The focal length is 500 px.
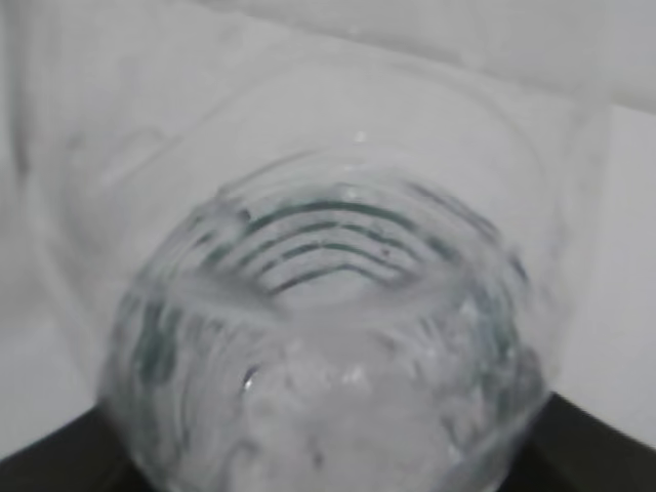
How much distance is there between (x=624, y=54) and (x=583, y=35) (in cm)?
3.6

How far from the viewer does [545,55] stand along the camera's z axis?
1.419 ft

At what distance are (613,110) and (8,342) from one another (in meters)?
0.45

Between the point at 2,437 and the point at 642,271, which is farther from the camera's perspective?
the point at 642,271

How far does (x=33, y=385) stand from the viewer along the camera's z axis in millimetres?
240

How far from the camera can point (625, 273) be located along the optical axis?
0.29m

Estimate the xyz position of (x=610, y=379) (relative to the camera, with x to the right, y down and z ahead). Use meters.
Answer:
(0.133, 0.072, 0.241)

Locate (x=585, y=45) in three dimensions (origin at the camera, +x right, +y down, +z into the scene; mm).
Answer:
(208, -149, 414)

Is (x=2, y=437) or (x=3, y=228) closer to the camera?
(x=2, y=437)

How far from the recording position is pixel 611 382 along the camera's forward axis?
0.24 metres

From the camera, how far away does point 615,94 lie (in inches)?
16.44

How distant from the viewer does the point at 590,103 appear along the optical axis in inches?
16.49

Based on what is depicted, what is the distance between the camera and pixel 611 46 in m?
0.40

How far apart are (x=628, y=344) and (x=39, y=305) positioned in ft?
1.01

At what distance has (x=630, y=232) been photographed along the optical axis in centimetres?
31.1

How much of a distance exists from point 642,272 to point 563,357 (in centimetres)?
8.2

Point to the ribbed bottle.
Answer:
(338, 339)
